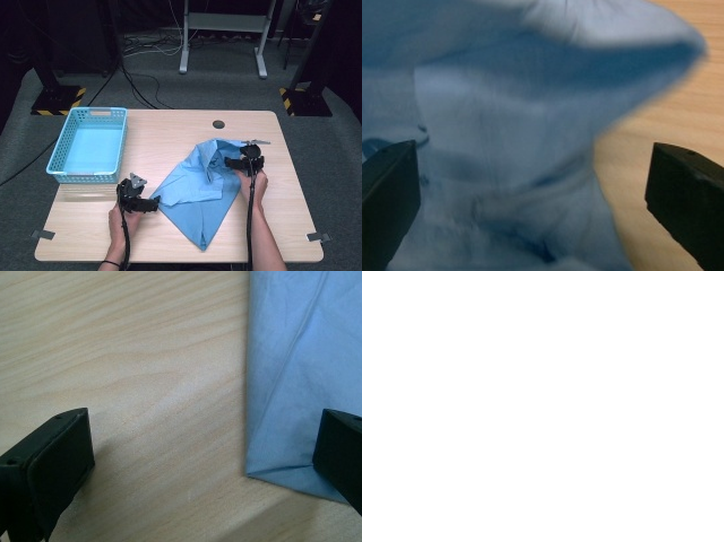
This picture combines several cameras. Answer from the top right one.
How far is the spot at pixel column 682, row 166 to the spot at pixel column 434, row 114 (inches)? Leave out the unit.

4.4

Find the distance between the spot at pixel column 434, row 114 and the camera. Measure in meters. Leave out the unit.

0.142

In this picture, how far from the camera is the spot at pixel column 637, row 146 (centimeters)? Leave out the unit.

14.5

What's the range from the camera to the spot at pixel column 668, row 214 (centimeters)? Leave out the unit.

9.1

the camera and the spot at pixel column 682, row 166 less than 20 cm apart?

yes

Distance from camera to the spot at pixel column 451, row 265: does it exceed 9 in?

no

